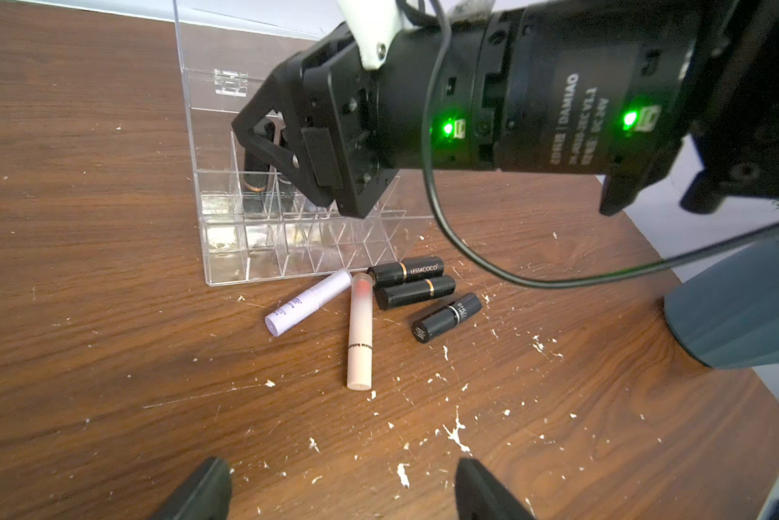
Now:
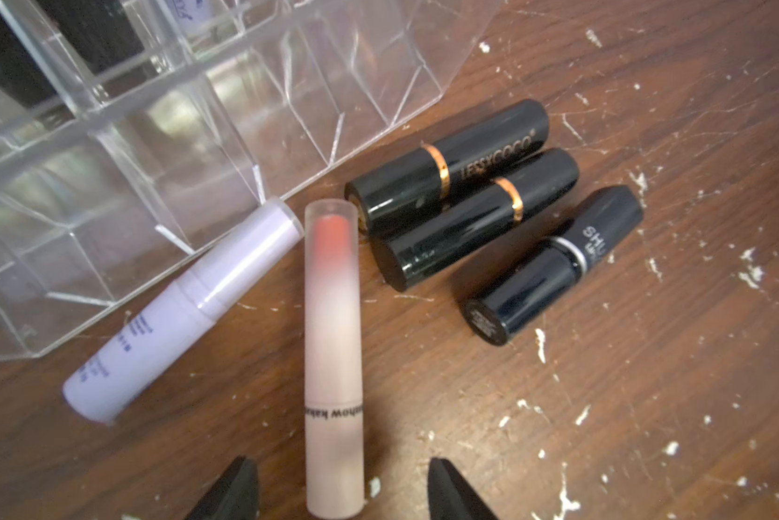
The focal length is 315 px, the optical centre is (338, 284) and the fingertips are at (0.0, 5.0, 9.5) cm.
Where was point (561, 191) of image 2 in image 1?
[449, 290]
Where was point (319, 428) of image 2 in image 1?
[356, 350]
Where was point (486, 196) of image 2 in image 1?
[420, 283]
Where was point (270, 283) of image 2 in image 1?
[335, 302]
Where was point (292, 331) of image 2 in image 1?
[342, 322]
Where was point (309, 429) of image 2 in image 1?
[351, 352]
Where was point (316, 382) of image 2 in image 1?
[356, 334]
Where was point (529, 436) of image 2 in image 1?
[441, 390]
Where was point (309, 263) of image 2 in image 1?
[354, 294]
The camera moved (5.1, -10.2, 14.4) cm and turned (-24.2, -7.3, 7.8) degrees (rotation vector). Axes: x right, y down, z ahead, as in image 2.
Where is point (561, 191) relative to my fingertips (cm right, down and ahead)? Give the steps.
In image 1: (449, 290)
Lens distortion: small, but non-square pixels can throw off triangulation
Estimated depth ≈ 12.1 cm
Right of the camera ≈ 8.6 cm
Down from the camera ≈ -3.4 cm
Offset = (right, down, depth) - fingertips = (8.6, -3.4, 12.1) - (0.0, 5.0, 9.5) = (8.6, -8.4, 2.6) cm
Between the fingers? no
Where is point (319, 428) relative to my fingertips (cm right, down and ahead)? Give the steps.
In image 1: (356, 350)
Lens distortion: small
With the camera's turn undone = (356, 350) rotated by (24.2, 7.3, -7.8) degrees = (397, 209)
Disparity in y = 209 - 428 = -219 px
Pixels from centre = 209 - 284 = -75 px
Depth = (focal length · move down - pixels from centre · move ahead) / disparity = (315 · (-10.2) - (-75) · 14.4) / (-219) = (-3213 - (-1080)) / (-219) = -2133 / (-219) = 9.7 cm
Right of the camera ≈ -0.6 cm
Down from the camera ≈ 4.1 cm
Offset = (right, down, depth) - fingertips = (-0.6, 4.1, 9.7) - (0.0, 5.0, 9.5) = (-0.6, -0.9, 0.2) cm
Between the fingers? maybe
